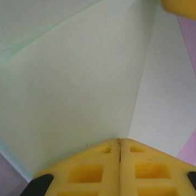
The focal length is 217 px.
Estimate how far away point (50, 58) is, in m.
0.07
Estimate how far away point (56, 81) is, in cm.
7.6
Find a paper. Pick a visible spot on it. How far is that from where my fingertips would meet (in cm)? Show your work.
Where the fingertips would meet: pixel (120, 150), depth ≈ 9.4 cm
Paper: pixel (61, 75), depth ≈ 7.7 cm
Ahead = object depth − fingertip depth = 7.7 − 9.4 = -1.7 cm
Right of the fingertips ≈ -2.1 cm
Down from the fingertips ≈ -3.3 cm
Straight-line distance = √(ahead² + right² + down²) = √((-1.7)² + (-2.1)² + (-3.3)²) = 4.3 cm
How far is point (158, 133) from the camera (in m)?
0.11
